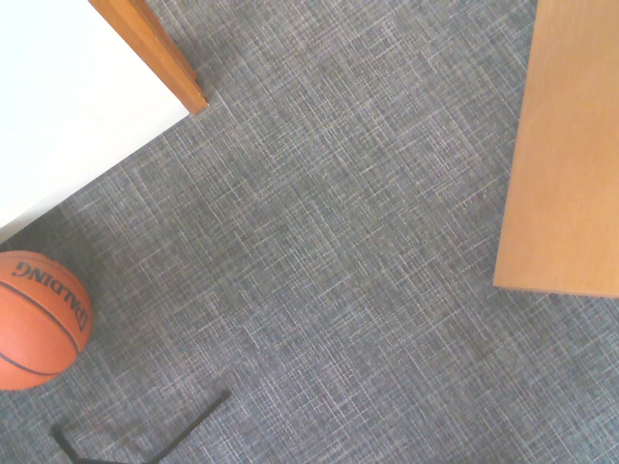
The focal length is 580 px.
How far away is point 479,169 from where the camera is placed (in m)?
1.10

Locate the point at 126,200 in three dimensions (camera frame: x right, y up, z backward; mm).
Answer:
(-346, 62, -1115)

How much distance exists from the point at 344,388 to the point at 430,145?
480 mm

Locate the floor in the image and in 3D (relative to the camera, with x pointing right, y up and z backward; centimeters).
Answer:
[320,243], at (2.2, -1.8, -109.8)

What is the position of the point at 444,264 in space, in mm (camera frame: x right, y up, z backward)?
(251, -57, -1087)

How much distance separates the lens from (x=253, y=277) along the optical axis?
43.18 inches

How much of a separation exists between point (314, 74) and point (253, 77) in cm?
11.7

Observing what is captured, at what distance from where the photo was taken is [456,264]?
1087 mm

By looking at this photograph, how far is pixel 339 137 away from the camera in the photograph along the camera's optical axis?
1.11m

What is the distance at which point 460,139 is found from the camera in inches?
43.47

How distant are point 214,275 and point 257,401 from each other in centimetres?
24.7

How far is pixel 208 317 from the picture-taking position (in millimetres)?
1094

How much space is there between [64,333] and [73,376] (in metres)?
0.17

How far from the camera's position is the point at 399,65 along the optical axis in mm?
1119

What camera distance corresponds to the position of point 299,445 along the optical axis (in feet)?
3.52
